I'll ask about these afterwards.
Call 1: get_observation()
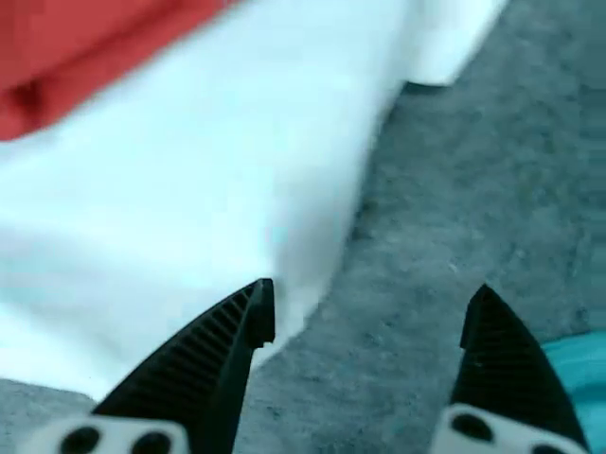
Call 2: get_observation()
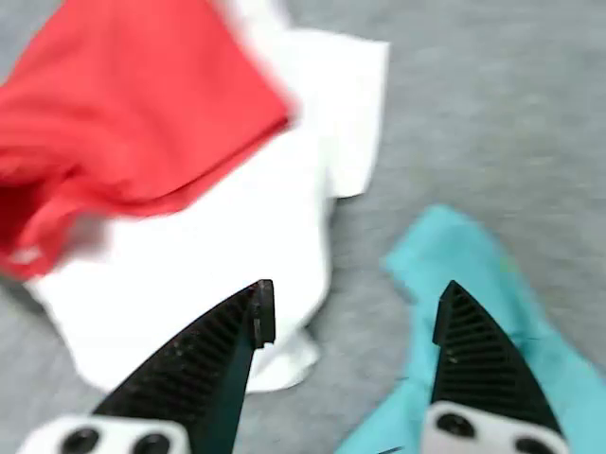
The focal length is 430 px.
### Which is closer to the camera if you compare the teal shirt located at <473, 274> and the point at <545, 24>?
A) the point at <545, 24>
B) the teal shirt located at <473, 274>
B

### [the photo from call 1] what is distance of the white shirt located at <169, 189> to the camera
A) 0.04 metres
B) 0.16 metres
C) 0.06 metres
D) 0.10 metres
B

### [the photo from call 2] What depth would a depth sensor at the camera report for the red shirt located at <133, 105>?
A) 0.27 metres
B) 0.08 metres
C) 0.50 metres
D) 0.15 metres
A

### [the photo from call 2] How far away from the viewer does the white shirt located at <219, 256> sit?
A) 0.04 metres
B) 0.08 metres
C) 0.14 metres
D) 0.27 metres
D

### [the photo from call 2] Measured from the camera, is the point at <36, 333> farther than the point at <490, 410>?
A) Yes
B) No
A

